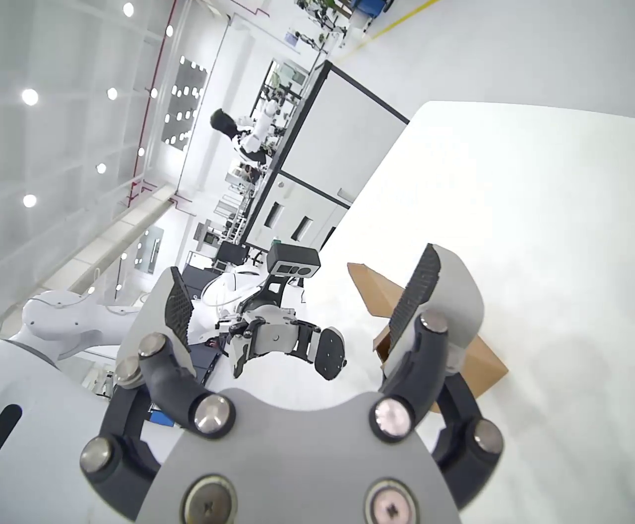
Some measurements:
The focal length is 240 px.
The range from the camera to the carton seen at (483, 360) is 21 centimetres.
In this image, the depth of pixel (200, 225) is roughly 630 centimetres.
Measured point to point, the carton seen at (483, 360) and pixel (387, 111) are 80 centimetres apart.
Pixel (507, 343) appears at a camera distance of 23 centimetres.
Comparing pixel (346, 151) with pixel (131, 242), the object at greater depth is pixel (131, 242).
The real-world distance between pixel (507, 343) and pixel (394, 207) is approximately 33 centimetres.
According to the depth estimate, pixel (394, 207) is 50 centimetres from the camera.
